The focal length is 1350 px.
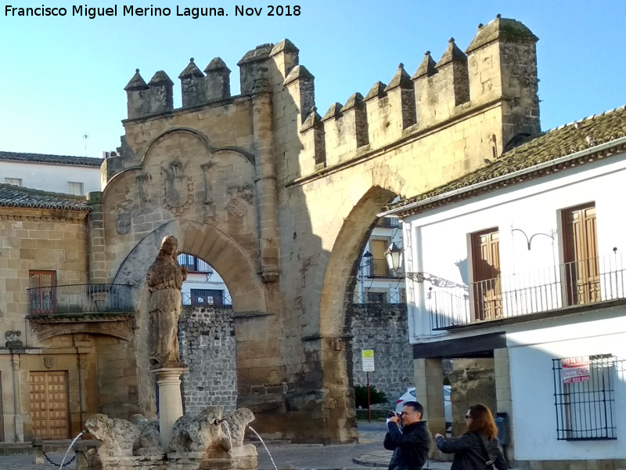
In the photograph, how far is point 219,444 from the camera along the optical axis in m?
15.5

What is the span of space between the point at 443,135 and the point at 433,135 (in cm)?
28

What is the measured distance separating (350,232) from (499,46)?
535 centimetres

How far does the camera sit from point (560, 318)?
55.6 feet

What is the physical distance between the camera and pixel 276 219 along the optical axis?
25562 millimetres

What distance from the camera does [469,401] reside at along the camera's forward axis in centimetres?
2059

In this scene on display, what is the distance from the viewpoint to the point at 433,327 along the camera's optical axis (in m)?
19.4

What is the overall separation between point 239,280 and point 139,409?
3216 mm

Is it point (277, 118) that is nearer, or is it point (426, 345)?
point (426, 345)

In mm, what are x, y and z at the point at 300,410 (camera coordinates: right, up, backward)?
(-236, -3194, -24594)

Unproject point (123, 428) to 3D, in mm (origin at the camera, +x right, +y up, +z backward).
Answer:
(-2220, -2257, -15758)

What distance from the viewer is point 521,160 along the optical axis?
18.3 metres

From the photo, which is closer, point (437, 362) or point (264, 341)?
point (437, 362)

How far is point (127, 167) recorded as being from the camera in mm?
26828

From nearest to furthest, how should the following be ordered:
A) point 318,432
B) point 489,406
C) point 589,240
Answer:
1. point 589,240
2. point 489,406
3. point 318,432

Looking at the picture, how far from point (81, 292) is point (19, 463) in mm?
6123

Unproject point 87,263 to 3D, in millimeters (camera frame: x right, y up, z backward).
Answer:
(-4515, -571, -26938)

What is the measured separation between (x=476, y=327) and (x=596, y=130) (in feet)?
10.2

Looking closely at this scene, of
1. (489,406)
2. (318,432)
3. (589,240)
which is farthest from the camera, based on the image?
(318,432)

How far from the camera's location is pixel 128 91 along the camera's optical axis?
27078mm

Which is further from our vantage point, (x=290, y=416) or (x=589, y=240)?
(x=290, y=416)

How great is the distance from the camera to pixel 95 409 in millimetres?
26500

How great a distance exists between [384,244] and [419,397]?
26.3m
